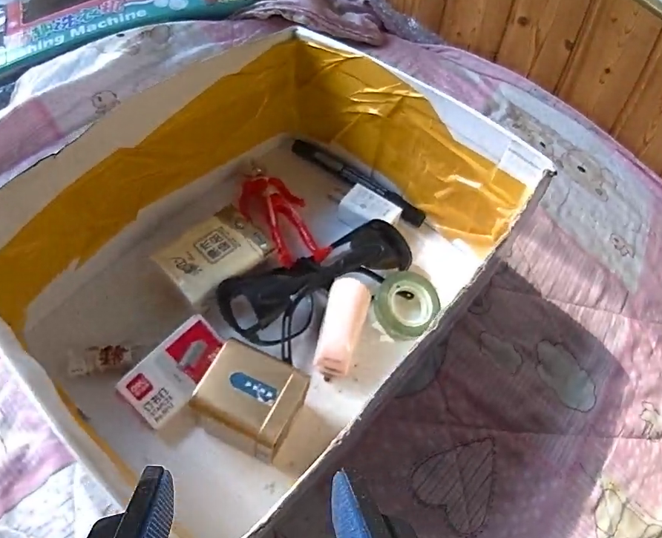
[request] Which is closest to the camera between the point at (x=221, y=447) and the point at (x=383, y=174)? Reply in plain English.
[reply] Closer: the point at (x=221, y=447)
[request] Which is closest to the camera between the point at (x=149, y=388) and the point at (x=147, y=240)? Reply in plain English.
[reply] Closer: the point at (x=149, y=388)
[request] Which is closest to the camera between the point at (x=484, y=133) and the point at (x=540, y=226)? Reply in plain English.
[reply] Closer: the point at (x=484, y=133)
[request] is the camera less than 20 cm away from the point at (x=4, y=393)
[reply] No.
[request] Based on this photo, what's the distance between the point at (x=540, y=226) and the point at (x=383, y=174), in centimetres? Reply in plain English.
[reply] About 16.4 cm, straight-line.
